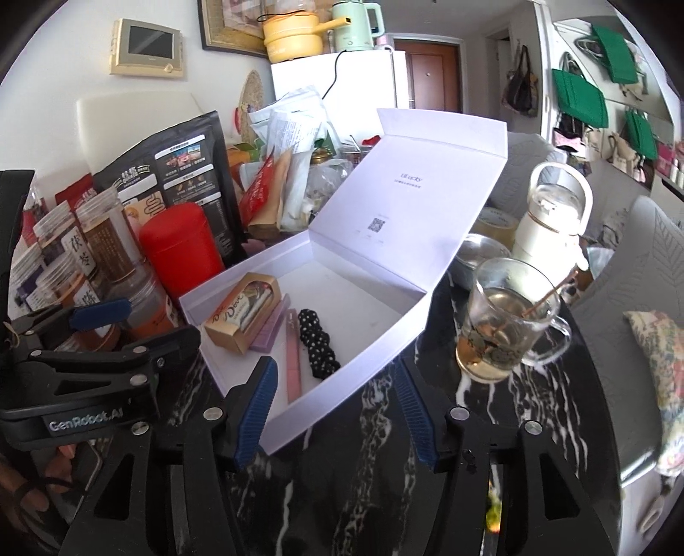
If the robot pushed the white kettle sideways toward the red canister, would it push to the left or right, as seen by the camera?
left
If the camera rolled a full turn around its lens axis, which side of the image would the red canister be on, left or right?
left
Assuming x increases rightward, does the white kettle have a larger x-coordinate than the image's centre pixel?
yes
